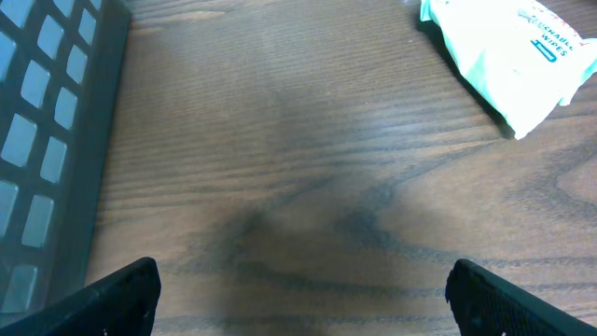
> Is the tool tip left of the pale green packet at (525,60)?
yes
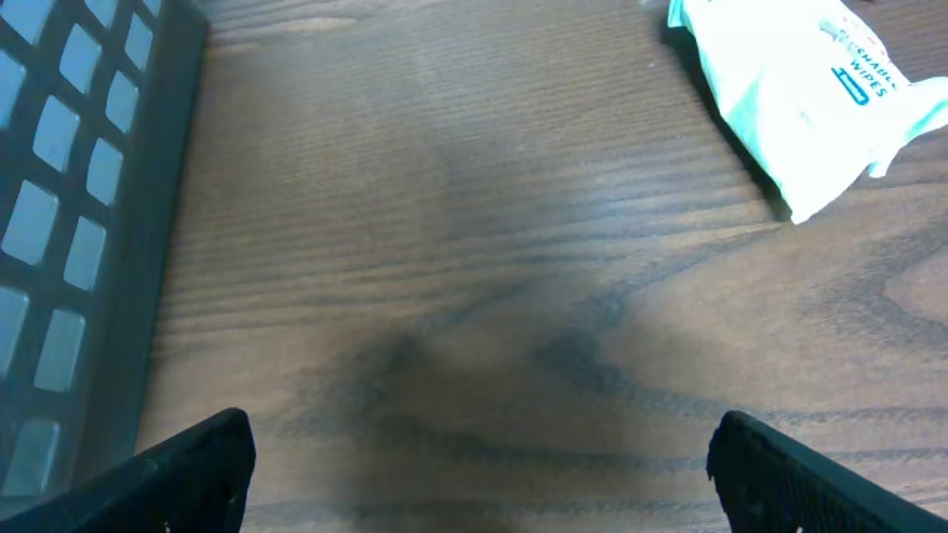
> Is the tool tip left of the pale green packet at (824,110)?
yes
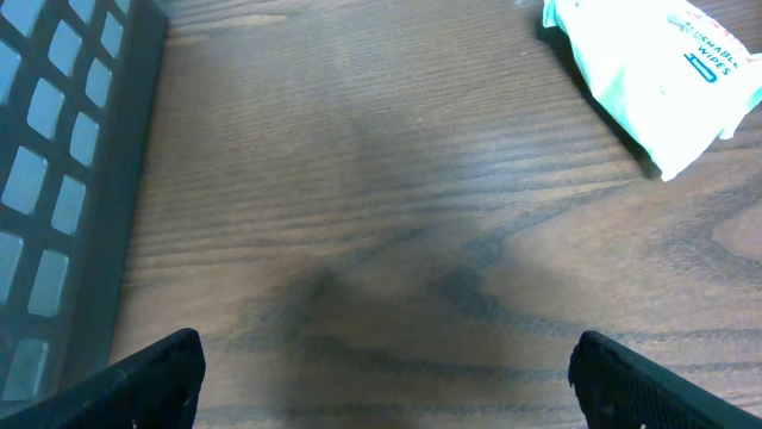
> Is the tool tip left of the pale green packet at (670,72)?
yes
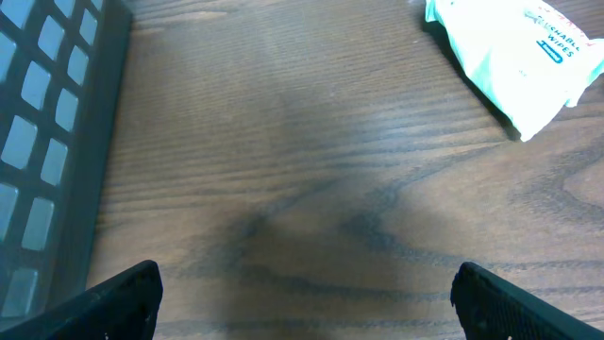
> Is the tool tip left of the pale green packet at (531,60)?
yes
